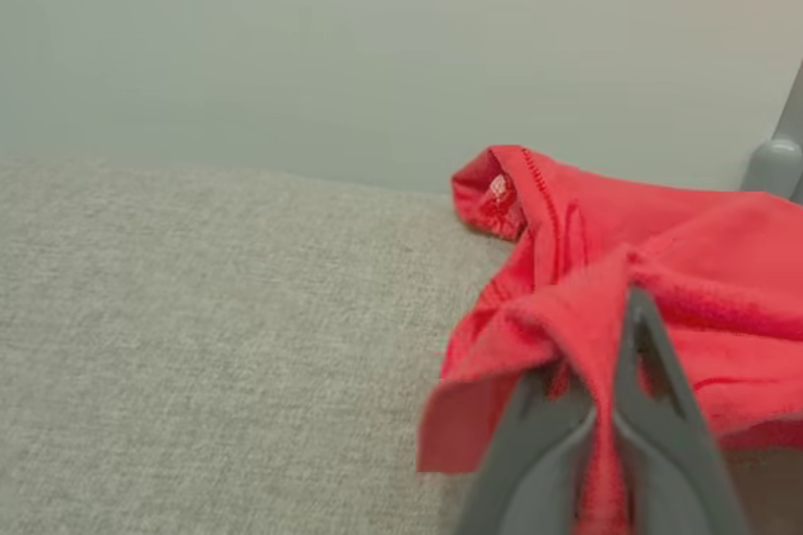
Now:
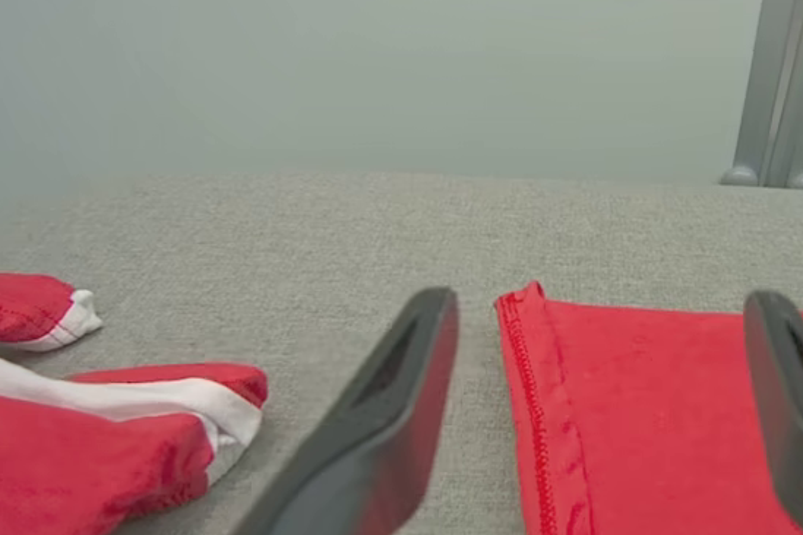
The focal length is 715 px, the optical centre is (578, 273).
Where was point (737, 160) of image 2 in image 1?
[780, 129]
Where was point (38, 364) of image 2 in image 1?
out of view
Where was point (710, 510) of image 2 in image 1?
out of view
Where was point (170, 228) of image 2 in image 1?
out of view
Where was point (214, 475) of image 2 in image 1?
out of view
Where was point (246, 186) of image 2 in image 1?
out of view
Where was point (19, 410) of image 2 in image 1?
out of view
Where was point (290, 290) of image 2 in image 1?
out of view
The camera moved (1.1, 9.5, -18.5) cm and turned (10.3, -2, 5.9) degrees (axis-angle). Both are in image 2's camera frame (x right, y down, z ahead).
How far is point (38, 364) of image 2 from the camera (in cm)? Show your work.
Same point in image 1: out of view, so can't triangulate
Depth by eye: about 27.2 cm
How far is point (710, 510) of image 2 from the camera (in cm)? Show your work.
Same point in image 1: out of view, so can't triangulate
Depth by eye: about 22.2 cm
